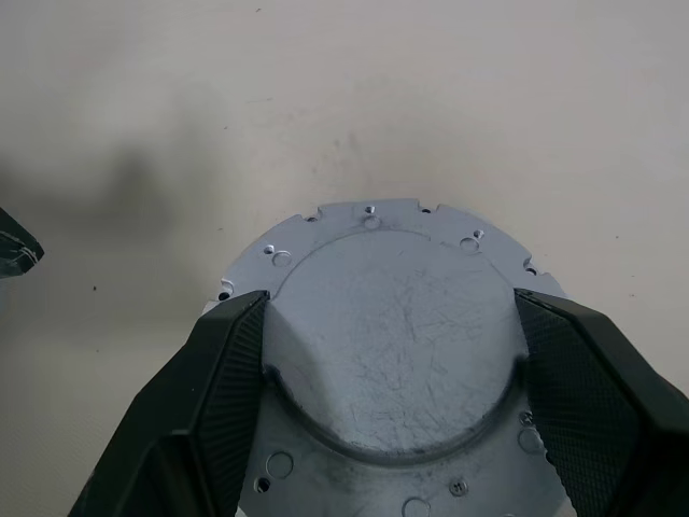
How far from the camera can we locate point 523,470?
0.258ft

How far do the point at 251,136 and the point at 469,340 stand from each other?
0.406 feet

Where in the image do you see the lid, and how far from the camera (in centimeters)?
(394,344), 9.0 centimeters

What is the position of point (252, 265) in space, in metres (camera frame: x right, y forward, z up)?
(-0.021, 0.105, -0.002)

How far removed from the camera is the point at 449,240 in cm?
10.4

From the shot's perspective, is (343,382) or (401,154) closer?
(343,382)

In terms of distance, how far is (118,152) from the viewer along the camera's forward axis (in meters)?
0.169

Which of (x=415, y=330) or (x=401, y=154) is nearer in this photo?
(x=415, y=330)

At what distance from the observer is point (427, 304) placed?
9.4cm

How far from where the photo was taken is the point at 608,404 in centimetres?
6.3

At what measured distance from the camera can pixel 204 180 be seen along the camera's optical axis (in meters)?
0.163

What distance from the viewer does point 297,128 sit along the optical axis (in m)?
0.174

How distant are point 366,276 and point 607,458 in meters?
0.055

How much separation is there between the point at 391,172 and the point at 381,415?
102 mm

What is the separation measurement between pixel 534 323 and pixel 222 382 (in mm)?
61

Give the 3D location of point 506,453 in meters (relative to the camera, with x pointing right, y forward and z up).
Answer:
(0.032, 0.080, -0.037)

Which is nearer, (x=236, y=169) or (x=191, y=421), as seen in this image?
(x=191, y=421)

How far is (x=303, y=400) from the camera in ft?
0.281
